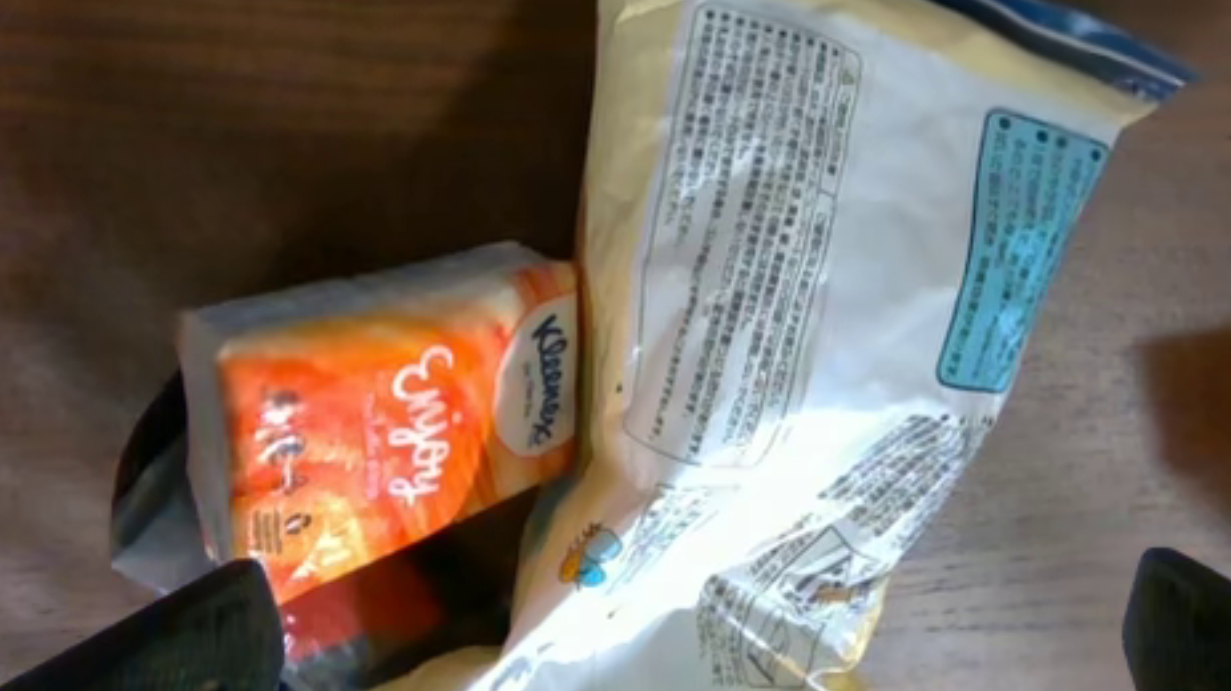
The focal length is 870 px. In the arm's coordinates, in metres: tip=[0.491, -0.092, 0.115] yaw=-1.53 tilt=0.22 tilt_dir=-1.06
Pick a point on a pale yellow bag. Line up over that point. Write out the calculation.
Pale yellow bag: pixel (817, 322)
Going straight down, the gripper lands at: (624, 330)
Error right in the image ≈ 0.036 m
Error up in the image ≈ 0.004 m
Image right, in the arm's axes = (cos(yaw), sin(yaw)) = (cos(-1.53), sin(-1.53)) = (0.041, -0.999)
Image up, in the arm's axes = (-sin(yaw), cos(yaw)) = (0.999, 0.041)
Move = error right × image right + error up × image up = 0.036 × (0.041, -0.999) + 0.004 × (0.999, 0.041) = (0.005, -0.036) m
New position = tip + move = (0.491, -0.092) + (0.005, -0.036) = (0.496, -0.128) m
Distance to move = √(0.005² + (-0.036)²) = 0.036 m
Already lined up (within 0.02 m)? 0.036 ≥ 0.02, so no
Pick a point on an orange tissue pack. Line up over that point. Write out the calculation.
Orange tissue pack: pixel (389, 415)
Going straight down, the gripper lands at: (624, 330)
Error right in the image ≈ -0.043 m
Error up in the image ≈ -0.010 m
Image right, in the arm's axes = (cos(yaw), sin(yaw)) = (cos(-1.53), sin(-1.53)) = (0.041, -0.999)
Image up, in the arm's axes = (-sin(yaw), cos(yaw)) = (0.999, 0.041)
Move = error right × image right + error up × image up = -0.043 × (0.041, -0.999) + (-0.010) × (0.999, 0.041) = (-0.012, 0.043) m
New position = tip + move = (0.491, -0.092) + (-0.012, 0.043) = (0.479, -0.049) m
Distance to move = √((-0.012)² + 0.043²) = 0.045 m
Already lined up (within 0.02 m)? 0.045 ≥ 0.02, so no
